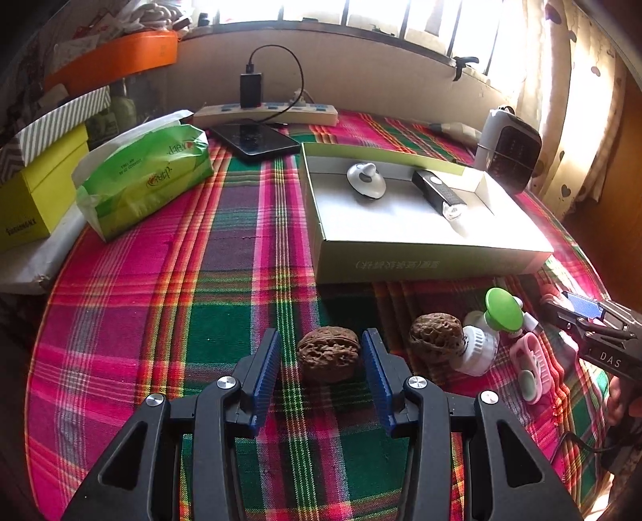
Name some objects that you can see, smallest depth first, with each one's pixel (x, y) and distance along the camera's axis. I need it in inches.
brown walnut: [329, 354], 4.0 in
brown walnut: [435, 338], 4.4 in
green round cap: [503, 312], 4.6 in
green tissue pack: [145, 174], 6.4 in
black rectangular device: [442, 198], 8.3 in
white suction hook: [365, 178], 8.3 in
black smartphone: [250, 141], 10.6 in
black power adapter: [250, 82], 12.3 in
white power strip: [207, 117], 12.9 in

